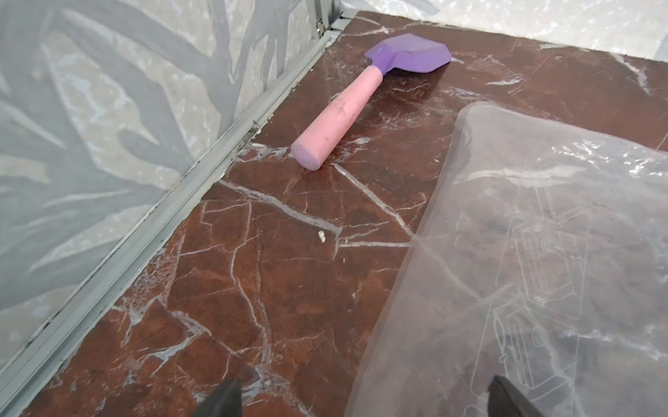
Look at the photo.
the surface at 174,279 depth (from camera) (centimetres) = 21.8
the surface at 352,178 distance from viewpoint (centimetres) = 24.8
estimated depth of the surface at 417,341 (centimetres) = 17.7
